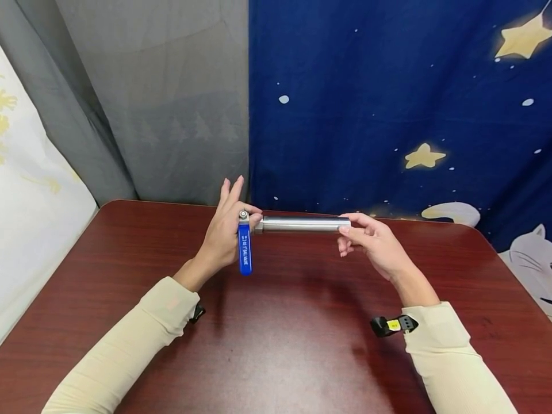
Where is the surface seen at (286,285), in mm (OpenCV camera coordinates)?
(19, 179, 562)

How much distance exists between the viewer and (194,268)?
0.39 metres

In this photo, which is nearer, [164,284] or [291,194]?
[164,284]

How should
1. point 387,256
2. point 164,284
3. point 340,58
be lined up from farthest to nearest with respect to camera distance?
point 340,58, point 387,256, point 164,284

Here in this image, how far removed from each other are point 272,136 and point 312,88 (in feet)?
0.41

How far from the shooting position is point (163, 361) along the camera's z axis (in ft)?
1.39

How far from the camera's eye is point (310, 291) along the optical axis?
1.839 feet

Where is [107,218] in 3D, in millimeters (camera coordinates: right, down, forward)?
(-425, 32, 646)

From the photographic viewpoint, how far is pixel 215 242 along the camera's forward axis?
39.6 cm

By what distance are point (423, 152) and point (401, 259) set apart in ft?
1.04

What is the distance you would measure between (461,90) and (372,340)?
0.52 m

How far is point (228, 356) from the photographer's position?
17.66 inches

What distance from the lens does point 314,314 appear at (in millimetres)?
530

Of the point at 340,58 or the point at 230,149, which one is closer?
the point at 340,58

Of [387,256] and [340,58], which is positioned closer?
[387,256]

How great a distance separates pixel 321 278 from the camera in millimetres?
583

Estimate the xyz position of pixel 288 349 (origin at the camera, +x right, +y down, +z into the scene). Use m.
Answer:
(0.021, 0.272, 0.472)

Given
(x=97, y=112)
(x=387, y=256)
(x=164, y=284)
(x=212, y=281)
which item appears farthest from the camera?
(x=97, y=112)

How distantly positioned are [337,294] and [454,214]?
0.42m

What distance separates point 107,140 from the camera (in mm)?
619

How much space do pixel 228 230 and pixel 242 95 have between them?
0.951 feet

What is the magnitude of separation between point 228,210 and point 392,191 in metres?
0.46

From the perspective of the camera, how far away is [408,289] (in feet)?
1.34
